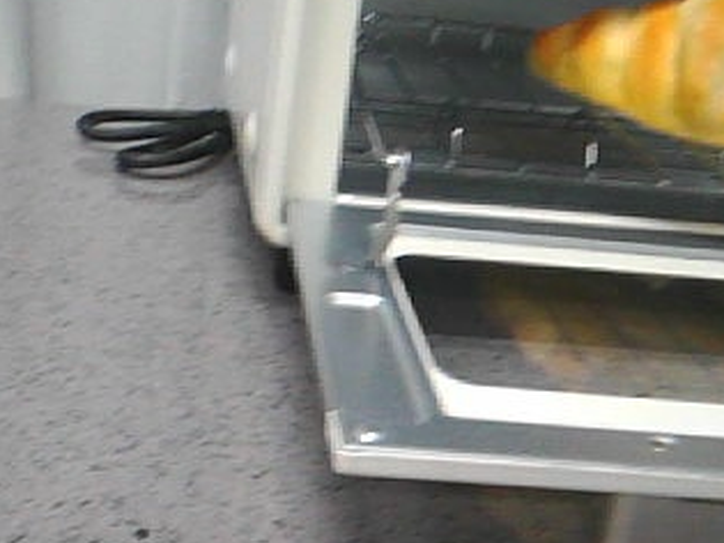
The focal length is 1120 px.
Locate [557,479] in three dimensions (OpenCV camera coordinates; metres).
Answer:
(0.047, 0.050, 0.277)

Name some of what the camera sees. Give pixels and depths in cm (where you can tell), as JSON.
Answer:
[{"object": "black cord", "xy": [157, 139]}, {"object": "oven", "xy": [288, 28], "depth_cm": 37.8}]

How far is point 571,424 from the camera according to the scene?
0.295 m

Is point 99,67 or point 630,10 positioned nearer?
point 630,10

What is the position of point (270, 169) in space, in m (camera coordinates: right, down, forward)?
(-0.033, -0.036, 0.402)

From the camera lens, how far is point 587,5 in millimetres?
614

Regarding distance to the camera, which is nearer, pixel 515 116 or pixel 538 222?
pixel 538 222

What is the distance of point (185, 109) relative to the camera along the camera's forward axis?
657mm

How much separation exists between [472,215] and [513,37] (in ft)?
0.747

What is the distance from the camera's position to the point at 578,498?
12.95 inches

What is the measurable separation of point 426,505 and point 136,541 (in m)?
0.082

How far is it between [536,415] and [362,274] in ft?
0.281

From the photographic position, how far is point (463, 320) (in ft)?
1.398

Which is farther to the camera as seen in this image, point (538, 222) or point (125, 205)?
point (125, 205)

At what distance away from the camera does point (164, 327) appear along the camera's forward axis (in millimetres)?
391

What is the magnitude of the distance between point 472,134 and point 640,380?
0.669 ft

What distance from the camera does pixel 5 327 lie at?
37.4 centimetres

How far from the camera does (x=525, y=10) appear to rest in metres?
0.612
